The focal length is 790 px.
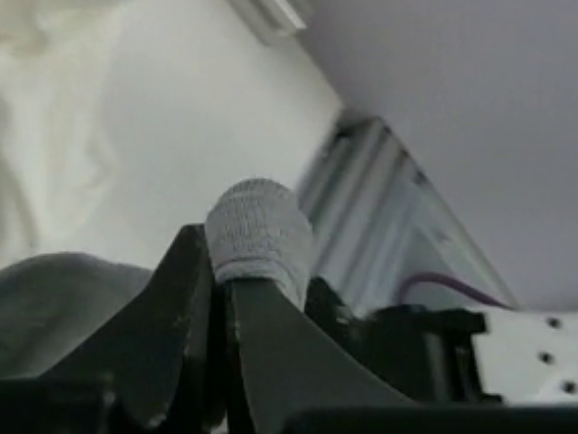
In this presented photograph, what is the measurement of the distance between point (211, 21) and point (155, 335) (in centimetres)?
56.4

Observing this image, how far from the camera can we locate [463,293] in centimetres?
80.3

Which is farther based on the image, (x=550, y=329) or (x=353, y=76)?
(x=353, y=76)

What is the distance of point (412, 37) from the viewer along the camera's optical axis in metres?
0.691

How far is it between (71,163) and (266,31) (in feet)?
0.926

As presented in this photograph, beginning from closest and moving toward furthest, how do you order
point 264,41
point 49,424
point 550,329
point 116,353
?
point 49,424 → point 116,353 → point 550,329 → point 264,41

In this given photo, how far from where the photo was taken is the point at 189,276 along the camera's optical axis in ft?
0.376

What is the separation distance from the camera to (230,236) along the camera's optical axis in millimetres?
133

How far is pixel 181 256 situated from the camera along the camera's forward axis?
0.126m

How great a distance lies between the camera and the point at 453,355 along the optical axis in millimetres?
464

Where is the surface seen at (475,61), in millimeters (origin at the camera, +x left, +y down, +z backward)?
(-159, -134, -688)

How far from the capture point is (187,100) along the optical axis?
0.578 m

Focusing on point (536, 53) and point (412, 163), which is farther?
point (412, 163)

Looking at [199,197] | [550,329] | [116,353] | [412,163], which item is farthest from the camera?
[412,163]

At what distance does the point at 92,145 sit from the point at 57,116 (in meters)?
0.039

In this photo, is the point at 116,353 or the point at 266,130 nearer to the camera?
the point at 116,353

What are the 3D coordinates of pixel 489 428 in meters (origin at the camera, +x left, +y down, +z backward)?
(-0.008, 0.009, -0.035)

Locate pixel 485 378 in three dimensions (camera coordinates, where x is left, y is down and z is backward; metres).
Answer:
(-0.106, 0.087, -0.455)

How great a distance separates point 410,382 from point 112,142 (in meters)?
0.236

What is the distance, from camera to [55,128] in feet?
1.384

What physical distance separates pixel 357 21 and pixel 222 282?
612mm

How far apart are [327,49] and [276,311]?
645mm

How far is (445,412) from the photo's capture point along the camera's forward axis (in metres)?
0.036
